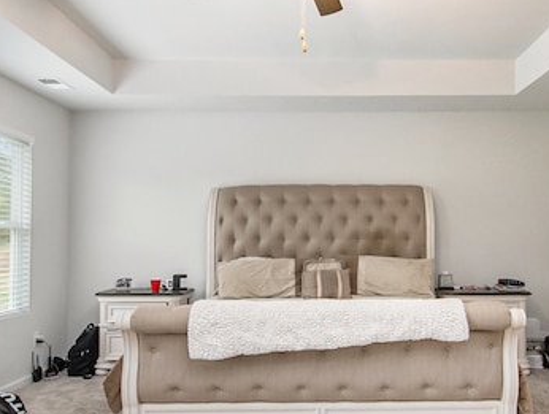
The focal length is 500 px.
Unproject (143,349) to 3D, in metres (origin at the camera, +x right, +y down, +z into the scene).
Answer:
(-0.65, 0.72, 2.51)

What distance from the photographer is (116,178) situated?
5239mm

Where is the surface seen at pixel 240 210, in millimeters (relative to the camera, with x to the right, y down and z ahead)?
(-315, 44, 4912)

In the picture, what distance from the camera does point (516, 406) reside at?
2411 millimetres

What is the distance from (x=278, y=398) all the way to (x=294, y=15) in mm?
2622

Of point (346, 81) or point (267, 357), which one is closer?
point (267, 357)

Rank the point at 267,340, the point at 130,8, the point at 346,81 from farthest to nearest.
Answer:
1. the point at 346,81
2. the point at 130,8
3. the point at 267,340

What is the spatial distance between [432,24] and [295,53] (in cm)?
120

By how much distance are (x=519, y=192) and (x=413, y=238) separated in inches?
49.2

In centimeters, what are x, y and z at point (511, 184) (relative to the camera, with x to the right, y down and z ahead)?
(243, -22, 493)

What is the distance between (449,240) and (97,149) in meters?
3.69

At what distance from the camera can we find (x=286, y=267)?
4.56m

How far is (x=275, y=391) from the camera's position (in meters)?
2.46

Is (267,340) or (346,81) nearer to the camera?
(267,340)

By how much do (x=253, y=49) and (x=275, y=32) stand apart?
0.42 meters

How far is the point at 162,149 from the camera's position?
17.2 ft

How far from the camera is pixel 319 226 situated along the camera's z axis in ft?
15.8

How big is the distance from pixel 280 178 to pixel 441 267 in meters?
1.87

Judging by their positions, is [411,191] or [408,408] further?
[411,191]

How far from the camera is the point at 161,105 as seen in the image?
5036mm

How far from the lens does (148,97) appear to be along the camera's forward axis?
479cm

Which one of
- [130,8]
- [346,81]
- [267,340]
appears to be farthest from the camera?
[346,81]

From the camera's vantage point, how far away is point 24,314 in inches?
173
